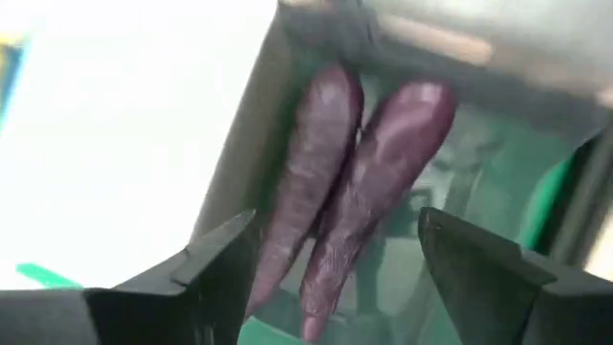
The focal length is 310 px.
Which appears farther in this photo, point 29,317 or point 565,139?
point 565,139

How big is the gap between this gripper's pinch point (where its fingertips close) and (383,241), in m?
0.10

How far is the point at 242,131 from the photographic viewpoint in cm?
15.4

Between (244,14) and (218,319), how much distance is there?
0.13 m

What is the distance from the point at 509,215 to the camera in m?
0.19

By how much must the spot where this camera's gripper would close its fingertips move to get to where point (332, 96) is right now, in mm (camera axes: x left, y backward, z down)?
(-3, -47, -56)

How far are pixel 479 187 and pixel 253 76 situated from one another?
0.496ft

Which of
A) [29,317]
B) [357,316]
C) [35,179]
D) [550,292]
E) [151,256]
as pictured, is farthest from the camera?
[357,316]

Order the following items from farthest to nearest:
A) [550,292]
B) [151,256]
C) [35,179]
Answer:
[35,179] → [151,256] → [550,292]

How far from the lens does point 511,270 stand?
0.06m

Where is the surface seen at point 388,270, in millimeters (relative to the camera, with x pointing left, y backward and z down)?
(-53, -202, 65)

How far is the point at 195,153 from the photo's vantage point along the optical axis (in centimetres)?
14.6

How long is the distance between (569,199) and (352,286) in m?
0.13

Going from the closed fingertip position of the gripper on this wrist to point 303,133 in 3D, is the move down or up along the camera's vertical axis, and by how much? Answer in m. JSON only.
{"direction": "up", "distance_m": 0.038}

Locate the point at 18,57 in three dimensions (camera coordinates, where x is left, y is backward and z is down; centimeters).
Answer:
(16.3, -17.5, -6.5)

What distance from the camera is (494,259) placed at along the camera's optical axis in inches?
2.69

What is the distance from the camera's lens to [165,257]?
14.7cm

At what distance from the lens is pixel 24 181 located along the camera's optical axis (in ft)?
0.56

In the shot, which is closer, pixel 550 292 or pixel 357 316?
pixel 550 292

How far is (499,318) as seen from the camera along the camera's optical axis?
0.221 feet

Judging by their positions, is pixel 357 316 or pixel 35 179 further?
pixel 357 316

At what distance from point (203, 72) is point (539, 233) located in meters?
0.21

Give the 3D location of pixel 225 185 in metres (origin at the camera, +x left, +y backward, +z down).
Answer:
(0.040, -0.155, 0.007)

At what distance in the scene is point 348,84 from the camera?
15.8cm

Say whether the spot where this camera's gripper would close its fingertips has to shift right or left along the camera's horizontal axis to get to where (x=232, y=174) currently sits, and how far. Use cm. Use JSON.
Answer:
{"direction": "left", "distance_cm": 4.8}

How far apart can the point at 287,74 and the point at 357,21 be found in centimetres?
4.9

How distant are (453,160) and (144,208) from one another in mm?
179
